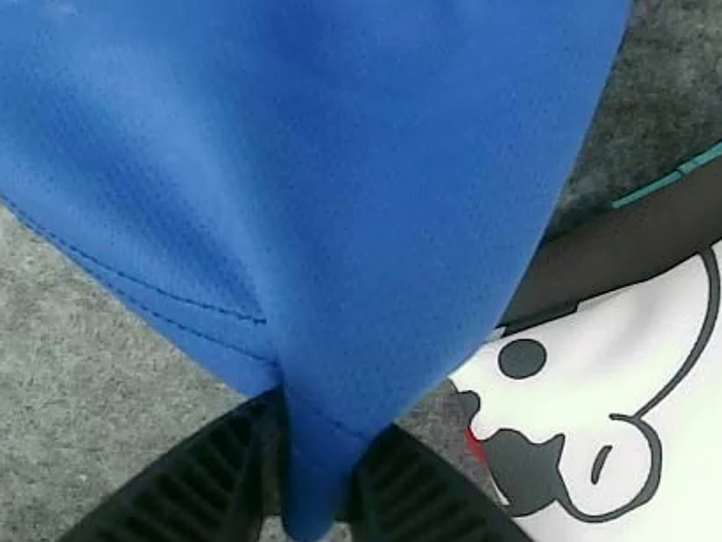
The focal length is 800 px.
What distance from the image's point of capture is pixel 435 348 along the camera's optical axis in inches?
5.25

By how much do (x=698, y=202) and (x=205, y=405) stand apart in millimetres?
151

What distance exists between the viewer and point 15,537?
0.26 metres

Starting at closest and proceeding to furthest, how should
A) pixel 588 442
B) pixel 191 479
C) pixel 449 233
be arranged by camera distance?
pixel 191 479 → pixel 449 233 → pixel 588 442

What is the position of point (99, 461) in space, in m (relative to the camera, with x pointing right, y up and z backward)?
(-0.083, -0.061, -0.253)

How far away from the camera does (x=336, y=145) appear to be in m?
0.14

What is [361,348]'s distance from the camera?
12.9 centimetres

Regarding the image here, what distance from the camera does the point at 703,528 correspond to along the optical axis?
195 mm

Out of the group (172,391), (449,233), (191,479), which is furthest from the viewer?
(172,391)

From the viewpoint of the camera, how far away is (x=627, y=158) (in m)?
0.23

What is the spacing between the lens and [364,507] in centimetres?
10.9

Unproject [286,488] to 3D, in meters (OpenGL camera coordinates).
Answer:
(-0.011, -0.034, -0.124)

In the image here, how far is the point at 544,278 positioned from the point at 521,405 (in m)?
0.03

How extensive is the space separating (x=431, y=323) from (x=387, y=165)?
3.0 centimetres

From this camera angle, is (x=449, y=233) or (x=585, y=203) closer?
(x=449, y=233)

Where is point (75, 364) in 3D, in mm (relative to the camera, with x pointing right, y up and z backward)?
(-86, -28, -241)

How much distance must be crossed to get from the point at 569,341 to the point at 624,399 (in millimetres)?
19

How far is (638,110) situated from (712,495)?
0.10 metres

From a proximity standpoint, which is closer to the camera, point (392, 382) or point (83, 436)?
point (392, 382)

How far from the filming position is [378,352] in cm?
12.9

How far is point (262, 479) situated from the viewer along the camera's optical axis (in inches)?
4.71

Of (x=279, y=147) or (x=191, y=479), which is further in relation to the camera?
(x=279, y=147)

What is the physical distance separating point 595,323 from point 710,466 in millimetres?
44
